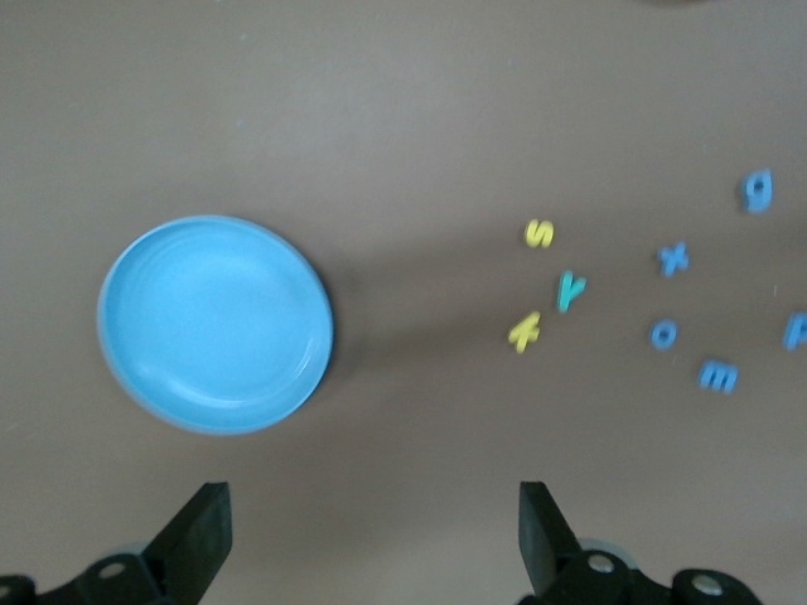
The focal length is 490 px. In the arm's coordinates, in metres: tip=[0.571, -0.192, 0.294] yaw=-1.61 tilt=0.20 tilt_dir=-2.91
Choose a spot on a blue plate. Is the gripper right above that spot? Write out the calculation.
Blue plate: at (214, 324)
Where the gripper would land: (377, 285)
Error right in the image ≈ -0.150 m
Error up in the image ≈ -0.030 m
Image right, in the arm's axes = (cos(yaw), sin(yaw)) = (cos(-1.61), sin(-1.61)) = (-0.039, -0.999)
Image up, in the arm's axes = (-sin(yaw), cos(yaw)) = (0.999, -0.039)
Move = error right × image right + error up × image up = -0.150 × (-0.039, -0.999) + (-0.030) × (0.999, -0.039) = (-0.024, 0.151) m
Target = tip + move = (0.571, -0.192) + (-0.024, 0.151) = (0.547, -0.041) m
Distance to move = √((-0.024)² + 0.151²) = 0.153 m
Lined up (within 0.02 m)? 0.153 ≥ 0.02, so no
